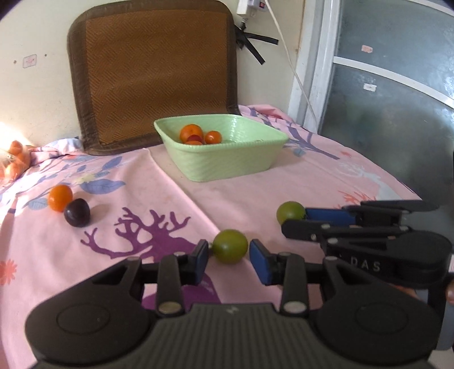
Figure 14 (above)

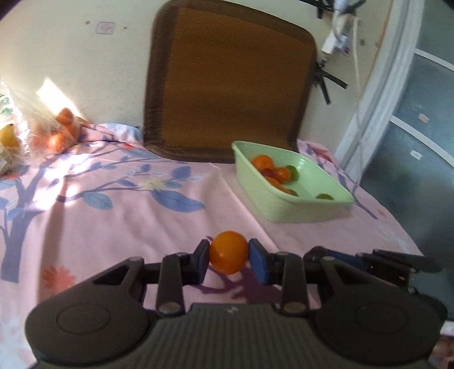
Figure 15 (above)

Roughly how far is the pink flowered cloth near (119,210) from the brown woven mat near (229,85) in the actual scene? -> It's about 327 mm.
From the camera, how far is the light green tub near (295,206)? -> It's 253 mm away.
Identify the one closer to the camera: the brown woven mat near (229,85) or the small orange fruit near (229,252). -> Pretty sure it's the small orange fruit.
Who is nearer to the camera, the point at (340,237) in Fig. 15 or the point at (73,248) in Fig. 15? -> I'd say the point at (73,248) in Fig. 15.
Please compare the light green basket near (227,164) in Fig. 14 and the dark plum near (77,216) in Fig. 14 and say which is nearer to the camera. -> The dark plum is the nearer one.
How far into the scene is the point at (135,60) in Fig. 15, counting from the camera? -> Maybe 301 mm.
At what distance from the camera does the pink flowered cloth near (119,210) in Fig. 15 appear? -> 208 mm or so.
